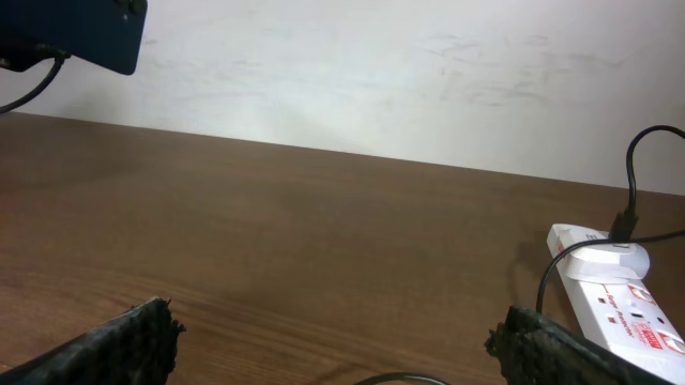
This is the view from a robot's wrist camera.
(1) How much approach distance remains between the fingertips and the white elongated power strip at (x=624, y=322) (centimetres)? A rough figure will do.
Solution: 14 centimetres
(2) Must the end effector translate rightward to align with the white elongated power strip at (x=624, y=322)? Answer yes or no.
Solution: yes
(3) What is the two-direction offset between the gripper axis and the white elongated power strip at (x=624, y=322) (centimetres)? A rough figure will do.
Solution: right: 23 centimetres, then down: 14 centimetres
